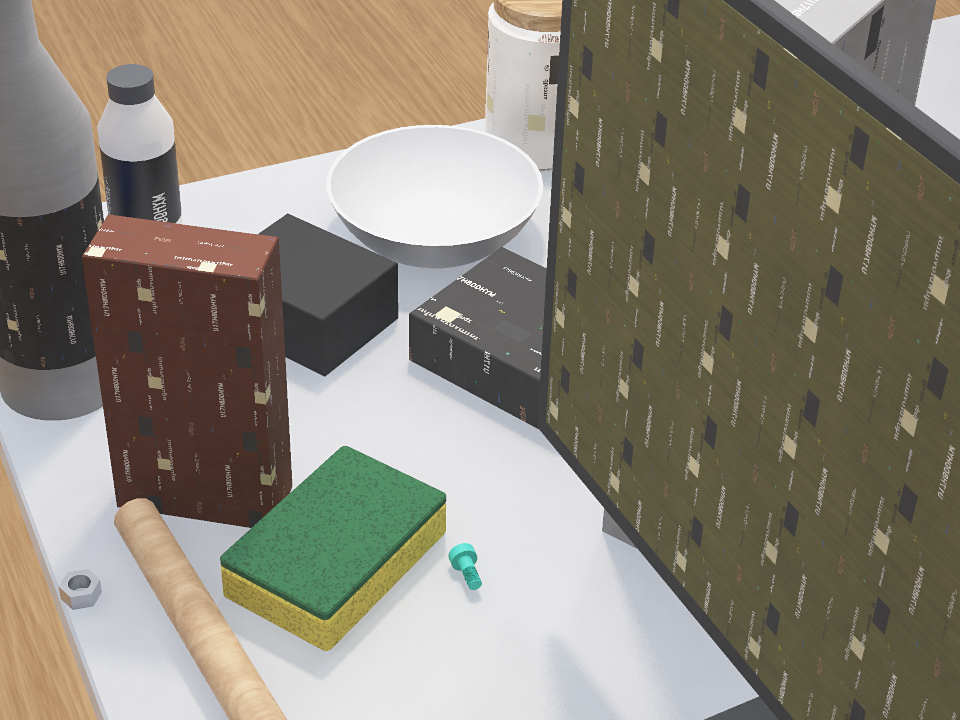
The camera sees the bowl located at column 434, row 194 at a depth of 1.294 m.
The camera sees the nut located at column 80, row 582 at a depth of 0.999 m.
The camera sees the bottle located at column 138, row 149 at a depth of 1.193 m.
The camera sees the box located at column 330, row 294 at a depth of 1.137 m.
